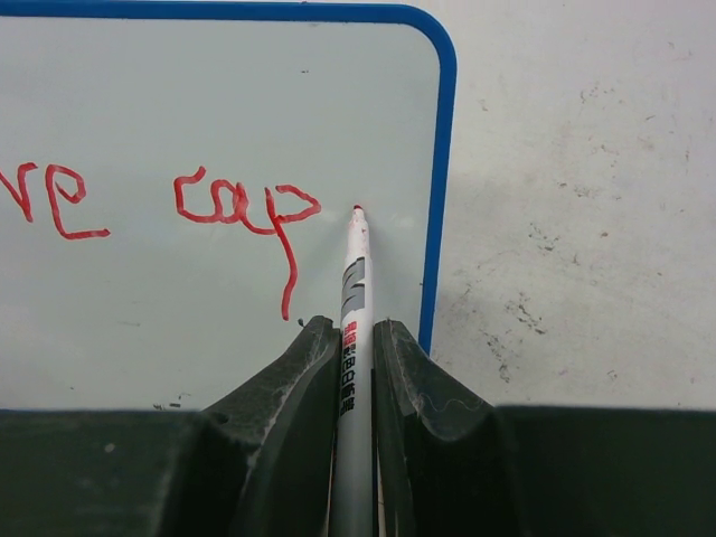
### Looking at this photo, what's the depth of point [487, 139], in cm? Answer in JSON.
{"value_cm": 36.0}

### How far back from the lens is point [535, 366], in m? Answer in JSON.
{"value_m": 0.292}

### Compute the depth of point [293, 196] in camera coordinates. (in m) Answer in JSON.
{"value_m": 0.197}

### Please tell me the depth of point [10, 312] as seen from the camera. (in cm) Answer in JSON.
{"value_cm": 24.6}

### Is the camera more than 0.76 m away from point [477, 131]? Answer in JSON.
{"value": false}

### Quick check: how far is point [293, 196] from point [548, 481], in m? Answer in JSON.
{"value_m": 0.177}

